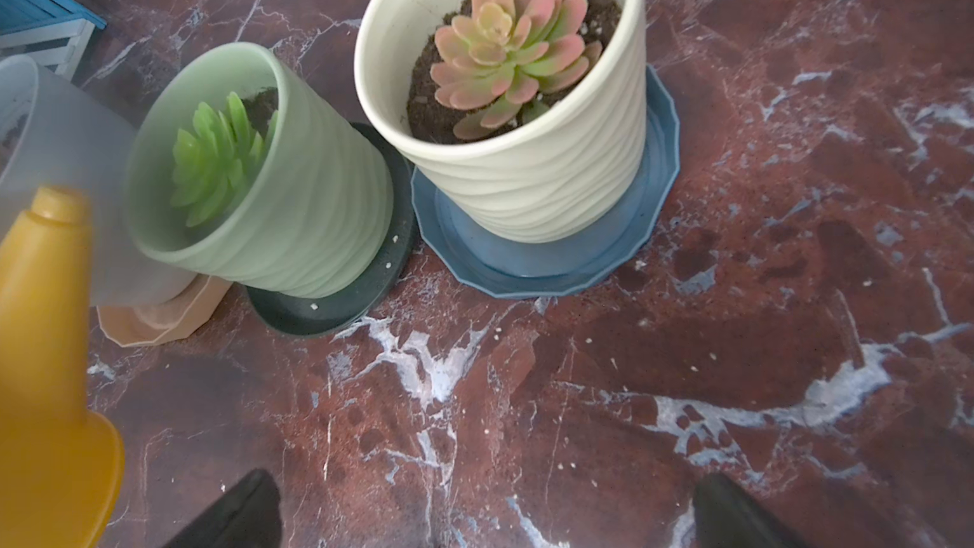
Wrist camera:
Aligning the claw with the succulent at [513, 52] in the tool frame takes 0.4 inches to the right and 3.0 inches up.
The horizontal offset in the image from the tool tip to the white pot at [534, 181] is 0.6 inches to the right.
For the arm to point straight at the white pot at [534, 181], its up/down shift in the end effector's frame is 1.6 inches up.
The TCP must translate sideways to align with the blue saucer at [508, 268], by 0.4 inches to the right.
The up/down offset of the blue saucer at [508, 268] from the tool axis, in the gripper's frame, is 0.8 inches down.
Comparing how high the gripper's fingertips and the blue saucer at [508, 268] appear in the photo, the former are lower.
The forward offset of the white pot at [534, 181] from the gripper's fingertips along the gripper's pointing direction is 3.1 inches.
